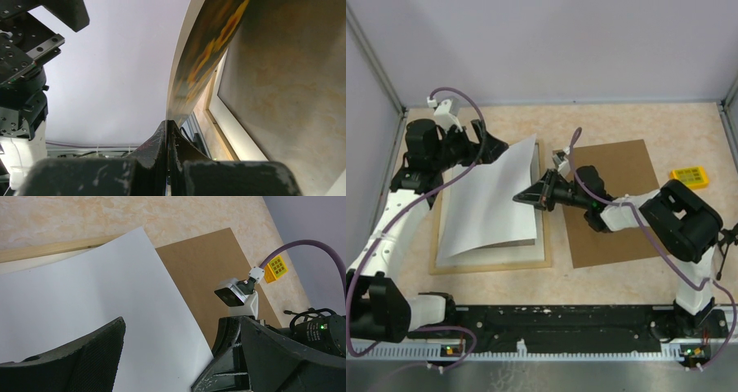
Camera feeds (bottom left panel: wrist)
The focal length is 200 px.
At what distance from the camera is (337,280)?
67.8cm

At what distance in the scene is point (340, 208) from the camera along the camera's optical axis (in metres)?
0.627

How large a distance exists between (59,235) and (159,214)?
23.3 centimetres

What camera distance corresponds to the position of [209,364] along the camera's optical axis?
257 millimetres

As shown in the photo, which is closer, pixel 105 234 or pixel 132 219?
pixel 105 234

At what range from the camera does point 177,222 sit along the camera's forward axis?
516 millimetres

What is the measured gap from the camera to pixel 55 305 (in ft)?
1.093

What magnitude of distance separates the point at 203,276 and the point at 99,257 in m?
0.252

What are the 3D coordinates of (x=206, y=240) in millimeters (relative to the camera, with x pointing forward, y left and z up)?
(545, -94, 147)

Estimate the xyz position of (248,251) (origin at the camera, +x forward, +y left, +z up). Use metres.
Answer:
(0.626, -0.245, 0.138)

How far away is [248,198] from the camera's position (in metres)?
0.720

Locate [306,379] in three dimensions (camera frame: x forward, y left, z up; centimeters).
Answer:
(6.7, -4.8, -3.1)

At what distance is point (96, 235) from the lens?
15.83 inches

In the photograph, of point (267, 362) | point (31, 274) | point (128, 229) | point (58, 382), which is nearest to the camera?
point (58, 382)

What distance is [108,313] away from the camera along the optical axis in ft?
1.177

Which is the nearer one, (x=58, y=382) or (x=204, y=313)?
(x=58, y=382)

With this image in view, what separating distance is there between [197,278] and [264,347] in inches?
15.54

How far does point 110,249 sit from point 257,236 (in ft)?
1.711

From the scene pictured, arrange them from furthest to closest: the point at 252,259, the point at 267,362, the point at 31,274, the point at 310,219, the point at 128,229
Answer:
the point at 310,219, the point at 252,259, the point at 128,229, the point at 31,274, the point at 267,362

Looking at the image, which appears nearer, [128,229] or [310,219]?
[128,229]

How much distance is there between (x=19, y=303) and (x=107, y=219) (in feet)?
0.748

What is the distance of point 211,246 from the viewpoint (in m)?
0.549

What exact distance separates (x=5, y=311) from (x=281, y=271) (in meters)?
0.699
